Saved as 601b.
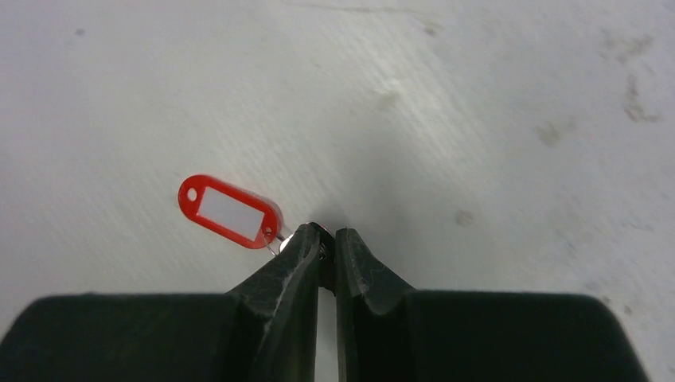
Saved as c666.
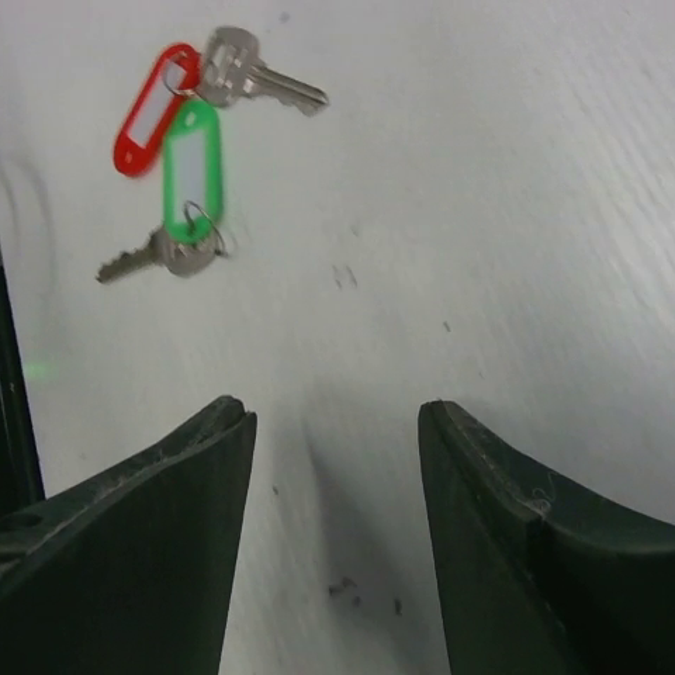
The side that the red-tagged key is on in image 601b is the left.
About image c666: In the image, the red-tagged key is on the left.
